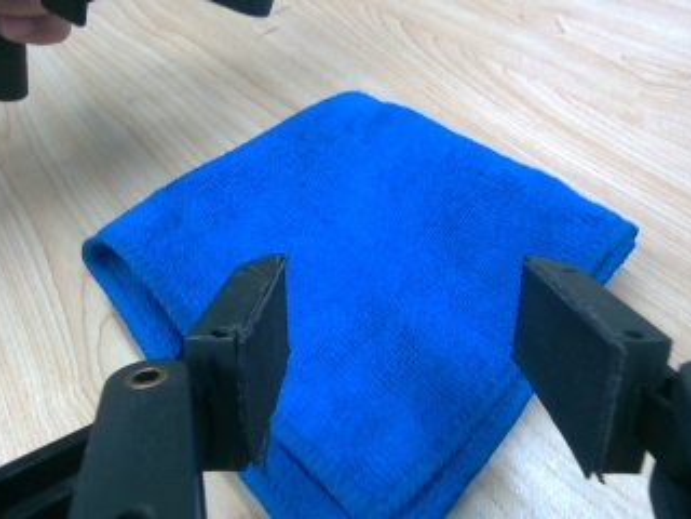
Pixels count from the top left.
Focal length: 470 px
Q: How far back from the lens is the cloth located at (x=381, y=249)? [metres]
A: roughly 0.173 metres
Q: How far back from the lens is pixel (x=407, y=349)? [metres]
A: roughly 0.149 metres
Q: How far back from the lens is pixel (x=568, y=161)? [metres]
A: roughly 0.208 metres
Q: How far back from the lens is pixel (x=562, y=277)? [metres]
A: roughly 0.089 metres
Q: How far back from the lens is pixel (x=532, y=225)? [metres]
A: roughly 0.159 metres
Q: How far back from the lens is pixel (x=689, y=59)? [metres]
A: roughly 0.238 metres
